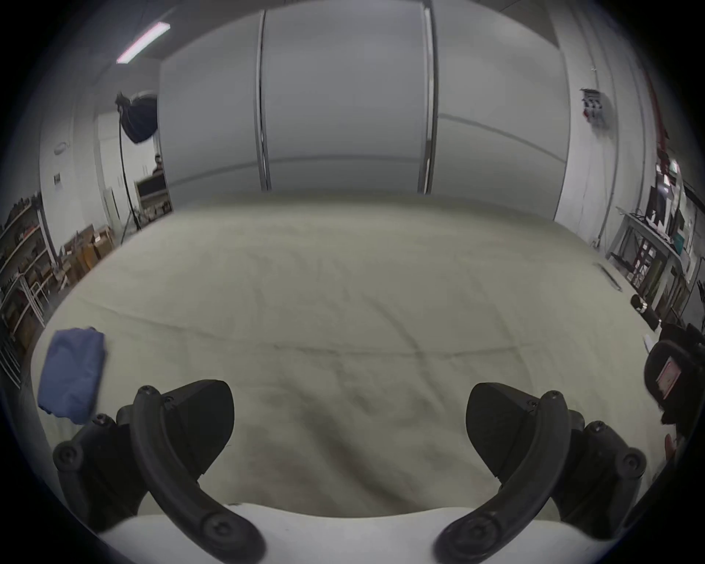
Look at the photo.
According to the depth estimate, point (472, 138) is ninety-three centimetres from the camera.
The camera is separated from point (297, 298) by twenty-six centimetres.
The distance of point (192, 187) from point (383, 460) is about one hundred eighty-five centimetres.
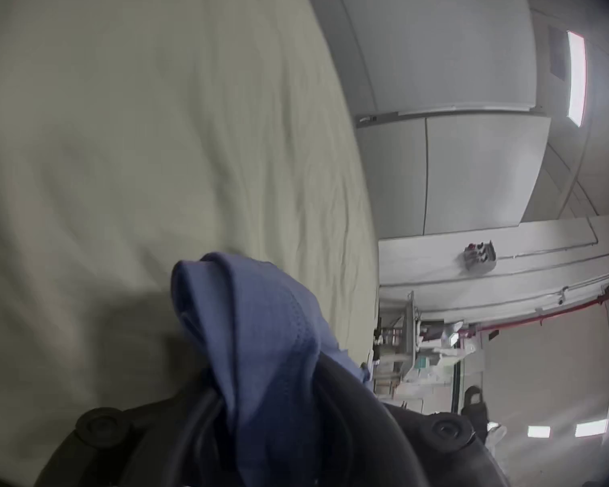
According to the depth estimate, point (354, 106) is one hundred twenty-five centimetres from the camera.
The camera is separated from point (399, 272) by two hundred sixty-two centimetres.
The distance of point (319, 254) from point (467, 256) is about two hundred sixty-eight centimetres.
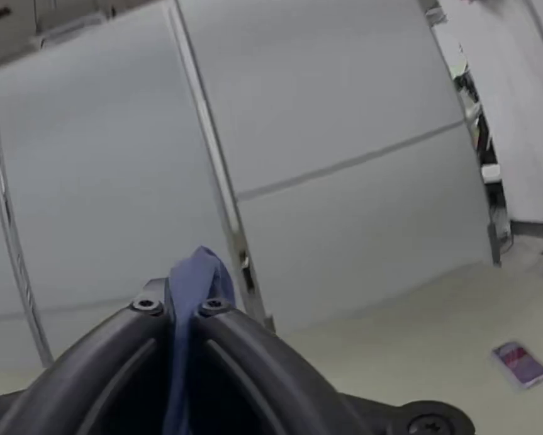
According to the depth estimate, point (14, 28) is five hundred twenty-one centimetres from the camera.
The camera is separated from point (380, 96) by one hundred fifty-four centimetres.
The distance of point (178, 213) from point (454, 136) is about one hundred thirty-four centimetres.
